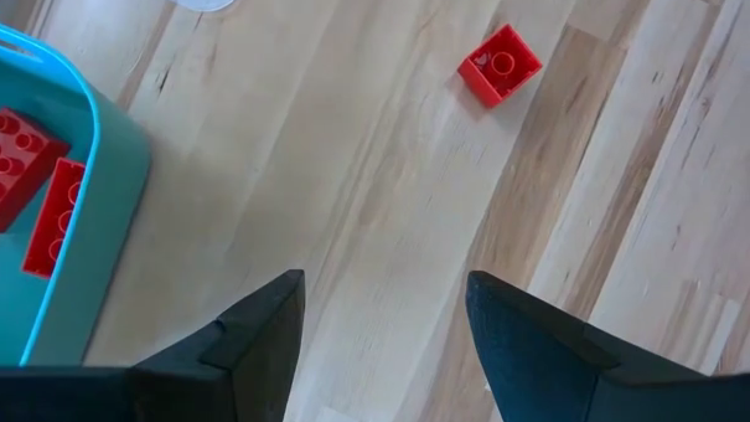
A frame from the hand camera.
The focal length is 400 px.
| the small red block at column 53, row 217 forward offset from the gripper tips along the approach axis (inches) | 4.2 |
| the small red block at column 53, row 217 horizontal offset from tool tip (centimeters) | left 17.5 |
